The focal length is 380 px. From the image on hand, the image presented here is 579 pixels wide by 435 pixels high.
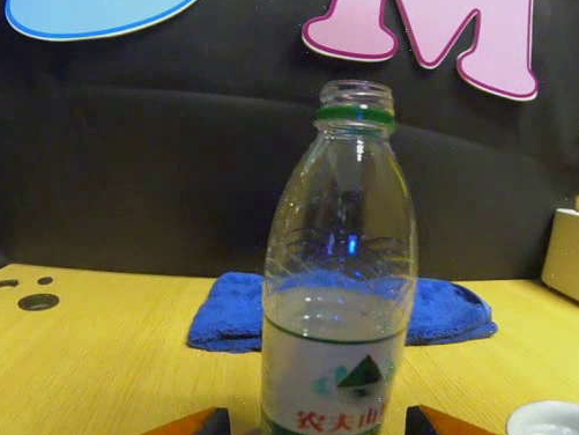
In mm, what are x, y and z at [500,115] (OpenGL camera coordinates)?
(300, 173, -452)

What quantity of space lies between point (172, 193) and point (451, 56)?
0.411m

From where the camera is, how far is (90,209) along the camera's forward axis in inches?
17.22

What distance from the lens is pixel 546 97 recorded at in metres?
0.449

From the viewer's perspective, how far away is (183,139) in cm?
42.2

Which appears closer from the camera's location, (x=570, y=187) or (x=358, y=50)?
(x=358, y=50)

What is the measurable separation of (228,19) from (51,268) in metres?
0.451

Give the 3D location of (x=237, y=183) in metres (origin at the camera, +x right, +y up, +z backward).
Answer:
(-0.064, 0.048, -0.450)

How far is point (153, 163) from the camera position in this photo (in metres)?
0.428

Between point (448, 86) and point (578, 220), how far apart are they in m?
0.327

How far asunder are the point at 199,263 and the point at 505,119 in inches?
19.36

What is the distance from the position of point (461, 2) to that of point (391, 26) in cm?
12.5

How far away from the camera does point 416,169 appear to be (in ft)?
1.537

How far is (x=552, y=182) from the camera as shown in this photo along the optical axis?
1.625ft

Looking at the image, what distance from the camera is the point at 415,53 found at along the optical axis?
0.396 meters

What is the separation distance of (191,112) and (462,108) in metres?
0.351

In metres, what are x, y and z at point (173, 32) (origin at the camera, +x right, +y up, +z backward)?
(-0.138, 0.249, -0.374)

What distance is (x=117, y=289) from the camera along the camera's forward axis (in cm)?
43.1

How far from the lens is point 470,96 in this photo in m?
0.438
